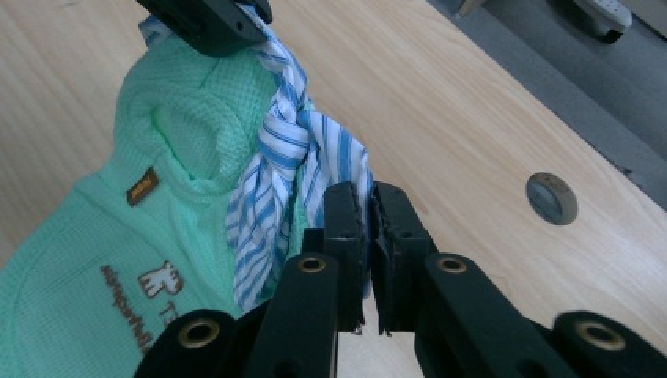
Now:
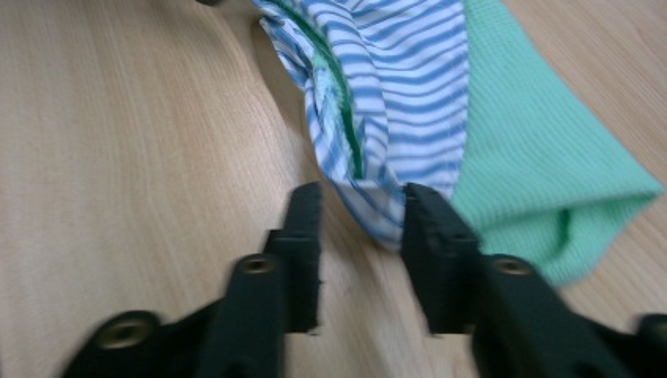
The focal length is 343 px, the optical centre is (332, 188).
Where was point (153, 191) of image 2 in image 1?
out of view
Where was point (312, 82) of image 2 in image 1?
out of view
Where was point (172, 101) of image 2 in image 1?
out of view
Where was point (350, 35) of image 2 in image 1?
out of view
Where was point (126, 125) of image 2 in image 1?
out of view
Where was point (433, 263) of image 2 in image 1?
on the gripper
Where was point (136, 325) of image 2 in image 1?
on the gripper
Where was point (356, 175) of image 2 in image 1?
moved
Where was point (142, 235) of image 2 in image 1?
out of view
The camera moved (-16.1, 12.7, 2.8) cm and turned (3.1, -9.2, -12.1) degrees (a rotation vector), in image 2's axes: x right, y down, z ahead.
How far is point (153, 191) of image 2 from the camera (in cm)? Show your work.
Same point in image 1: out of view, so can't triangulate
Estimated depth ≈ 13.4 cm
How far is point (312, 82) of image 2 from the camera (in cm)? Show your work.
Same point in image 1: out of view, so can't triangulate
Estimated depth ≈ 11.8 cm
